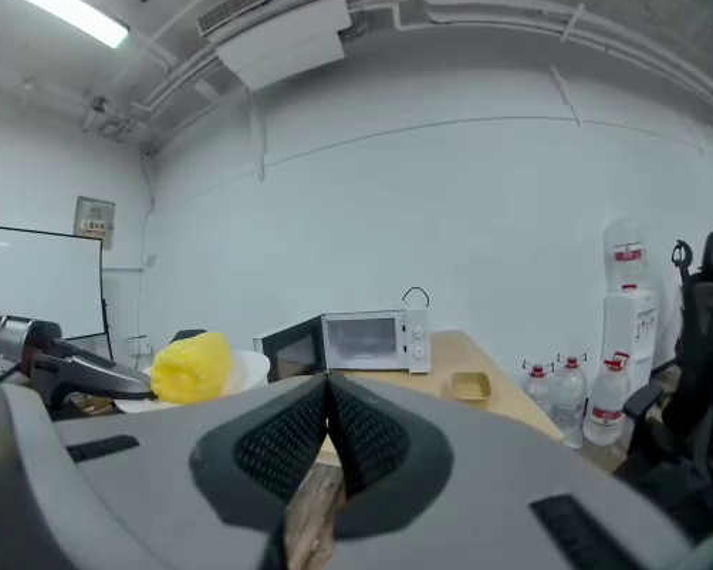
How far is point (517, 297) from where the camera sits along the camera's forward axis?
112.8 centimetres

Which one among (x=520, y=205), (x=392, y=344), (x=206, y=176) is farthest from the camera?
(x=206, y=176)

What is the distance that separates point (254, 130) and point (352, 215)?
44.01 inches

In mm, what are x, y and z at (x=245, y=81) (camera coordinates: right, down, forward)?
(-821, -1549, 1088)

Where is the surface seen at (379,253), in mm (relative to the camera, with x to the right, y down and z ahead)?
(141, -185, 1269)

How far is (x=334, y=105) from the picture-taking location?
50.21 inches

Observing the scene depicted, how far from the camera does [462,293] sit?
1.192m

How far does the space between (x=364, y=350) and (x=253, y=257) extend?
1084 mm

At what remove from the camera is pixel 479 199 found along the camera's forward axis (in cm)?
114.1

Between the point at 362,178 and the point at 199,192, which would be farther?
the point at 199,192

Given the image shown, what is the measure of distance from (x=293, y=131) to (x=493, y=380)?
1.869m

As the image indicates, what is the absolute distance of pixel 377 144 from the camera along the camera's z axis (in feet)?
4.049

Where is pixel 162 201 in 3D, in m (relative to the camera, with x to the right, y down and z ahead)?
(-2.059, -0.865, 1.649)

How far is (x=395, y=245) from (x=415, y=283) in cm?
25.2

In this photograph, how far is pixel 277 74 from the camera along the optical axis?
3.647 feet

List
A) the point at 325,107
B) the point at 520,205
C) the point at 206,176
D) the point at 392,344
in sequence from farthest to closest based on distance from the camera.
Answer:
1. the point at 206,176
2. the point at 325,107
3. the point at 520,205
4. the point at 392,344

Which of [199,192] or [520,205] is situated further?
[199,192]

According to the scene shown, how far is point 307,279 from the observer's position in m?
1.361

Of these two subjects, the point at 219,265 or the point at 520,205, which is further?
the point at 219,265

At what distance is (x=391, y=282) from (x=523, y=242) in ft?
2.727

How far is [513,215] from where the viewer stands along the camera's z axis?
3.629 ft

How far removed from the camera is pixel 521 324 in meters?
1.126

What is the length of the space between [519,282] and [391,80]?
5.337ft
